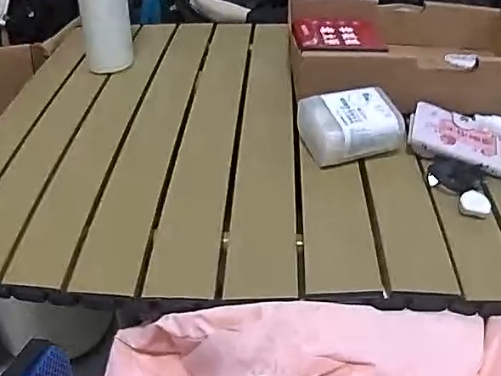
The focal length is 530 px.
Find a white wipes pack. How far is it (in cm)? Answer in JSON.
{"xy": [350, 123], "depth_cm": 44.6}
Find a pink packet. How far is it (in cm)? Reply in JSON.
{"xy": [458, 139], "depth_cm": 48.4}
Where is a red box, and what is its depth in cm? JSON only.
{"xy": [339, 35], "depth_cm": 63.6}
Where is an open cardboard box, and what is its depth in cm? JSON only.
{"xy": [430, 69], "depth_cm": 50.8}
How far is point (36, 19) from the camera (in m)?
0.697
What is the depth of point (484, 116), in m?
0.525
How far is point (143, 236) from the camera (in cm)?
39.9
